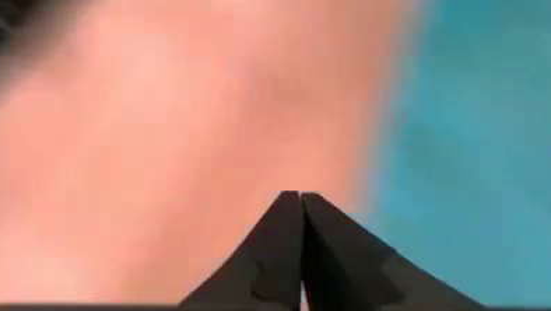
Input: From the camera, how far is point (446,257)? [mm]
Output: The estimated depth of point (446,257) from the camera is 176 mm.
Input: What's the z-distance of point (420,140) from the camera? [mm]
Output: The depth of point (420,140) is 202 mm.
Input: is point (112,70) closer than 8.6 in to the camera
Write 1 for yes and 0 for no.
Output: 0
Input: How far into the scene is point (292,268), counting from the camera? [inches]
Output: Point (292,268) sits 2.8 in from the camera.
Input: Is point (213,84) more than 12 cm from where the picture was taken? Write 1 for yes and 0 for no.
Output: 1
